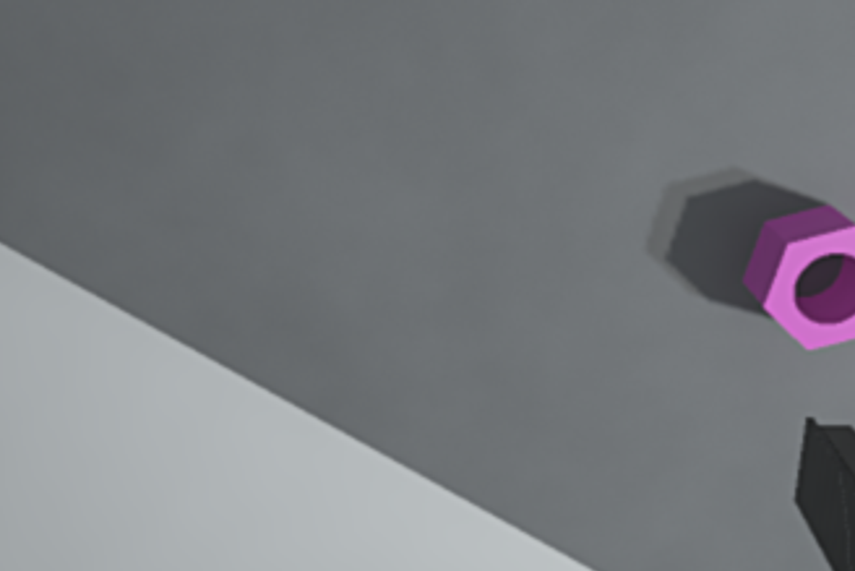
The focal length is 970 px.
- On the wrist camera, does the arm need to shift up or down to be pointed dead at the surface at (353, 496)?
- To be aimed dead at the surface at (353, 496), I should move in my camera view down.
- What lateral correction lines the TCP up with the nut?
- The lateral move that lines the hand up with the nut is 4.9in to the right.
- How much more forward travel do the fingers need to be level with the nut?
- Moving straight along its axis, the tool tip reaches the level of the nut after 5.9in.
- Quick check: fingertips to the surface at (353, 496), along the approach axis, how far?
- The axial distance from the jaws to the surface at (353, 496) is 6.0in.
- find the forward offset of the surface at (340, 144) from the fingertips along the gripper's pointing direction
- The approach-axis offset between the TCP and the surface at (340, 144) is 6.0in.
